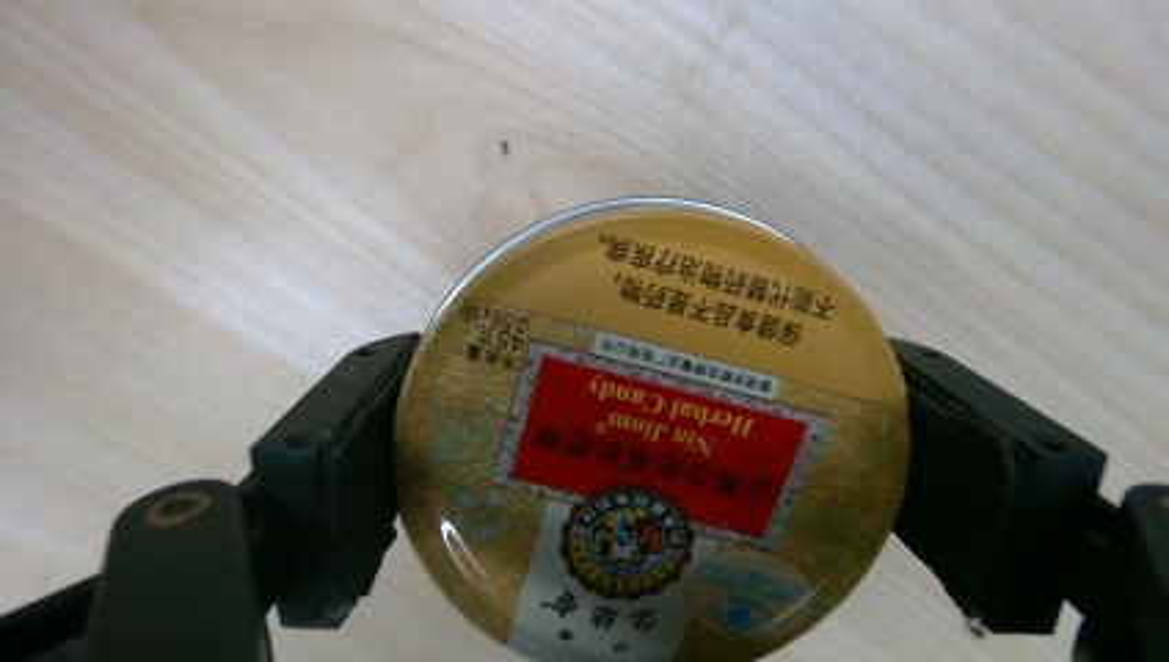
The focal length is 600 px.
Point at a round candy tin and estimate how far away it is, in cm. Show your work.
Location: (652, 434)
Edge pixels: (398, 428), (905, 428)
Size in pixels = 905 - 398 = 507 px
True size: about 5.9 cm
Distance from the camera = focal length * true size / size in pixels = 600 * 5.9 / 507 = 7.0 cm
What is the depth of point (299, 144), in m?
0.131
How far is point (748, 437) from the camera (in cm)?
6.9
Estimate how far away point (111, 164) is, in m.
0.131
